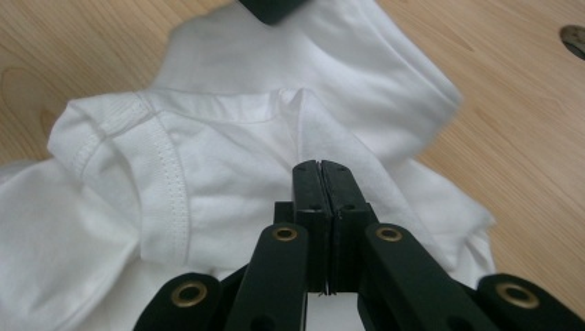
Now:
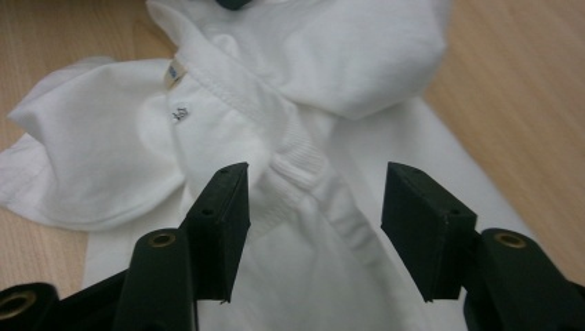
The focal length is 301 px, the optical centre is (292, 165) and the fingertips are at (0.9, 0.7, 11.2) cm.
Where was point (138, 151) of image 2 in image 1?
[85, 242]
